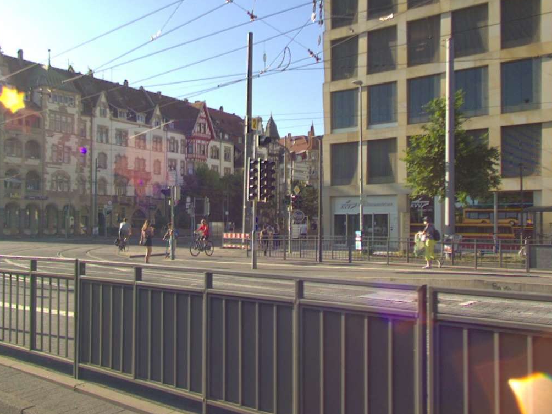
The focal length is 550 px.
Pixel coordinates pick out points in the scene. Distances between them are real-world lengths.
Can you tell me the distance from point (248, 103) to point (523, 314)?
26431 millimetres

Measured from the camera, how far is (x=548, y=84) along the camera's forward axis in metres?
33.2

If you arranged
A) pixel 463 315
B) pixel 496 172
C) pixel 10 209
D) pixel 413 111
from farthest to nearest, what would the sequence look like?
pixel 10 209 → pixel 413 111 → pixel 496 172 → pixel 463 315

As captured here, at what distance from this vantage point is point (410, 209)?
37.7 metres

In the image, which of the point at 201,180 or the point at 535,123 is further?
the point at 201,180

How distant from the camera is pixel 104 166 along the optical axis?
238 ft

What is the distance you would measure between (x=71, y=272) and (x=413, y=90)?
1075 inches

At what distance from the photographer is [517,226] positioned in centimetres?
3398

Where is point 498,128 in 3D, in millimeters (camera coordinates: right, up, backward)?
(12863, 4473, -34501)

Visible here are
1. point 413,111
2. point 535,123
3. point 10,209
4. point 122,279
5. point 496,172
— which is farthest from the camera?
point 10,209

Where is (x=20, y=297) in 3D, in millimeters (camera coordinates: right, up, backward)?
(-5088, -1757, -10360)

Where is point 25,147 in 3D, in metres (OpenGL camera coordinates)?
(-30.12, 6.97, -62.60)

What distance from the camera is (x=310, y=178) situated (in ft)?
106

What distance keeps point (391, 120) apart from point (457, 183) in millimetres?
10807

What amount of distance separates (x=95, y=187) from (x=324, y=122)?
102ft

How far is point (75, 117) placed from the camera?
217 ft

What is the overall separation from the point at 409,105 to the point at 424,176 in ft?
35.0

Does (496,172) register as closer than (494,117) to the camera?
Yes

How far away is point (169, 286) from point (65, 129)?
57.4 meters

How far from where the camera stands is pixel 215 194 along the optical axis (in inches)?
3127

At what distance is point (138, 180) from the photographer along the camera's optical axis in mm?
76325

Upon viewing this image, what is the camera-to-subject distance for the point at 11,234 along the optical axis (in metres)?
60.7

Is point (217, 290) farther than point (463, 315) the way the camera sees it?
Yes
